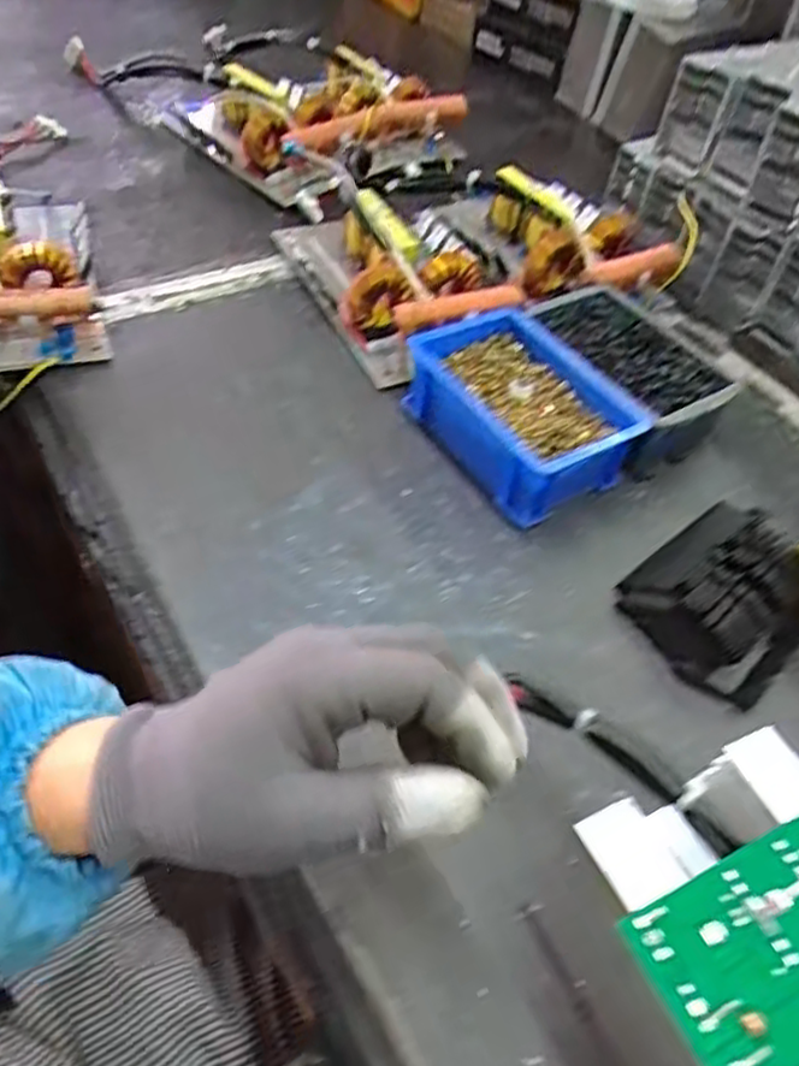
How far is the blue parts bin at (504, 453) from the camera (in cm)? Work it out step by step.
Endpoints: (439, 326), (604, 489)
Actual span ~ 15.8 cm
Span in pixels = sqrt((604 - 439)**2 + (489 - 326)**2) = 232 px
Focal length ~ 800 px
Depth = focal length * actual span / span in pixels = 800 * 15.8 / 232 = 54.5 cm
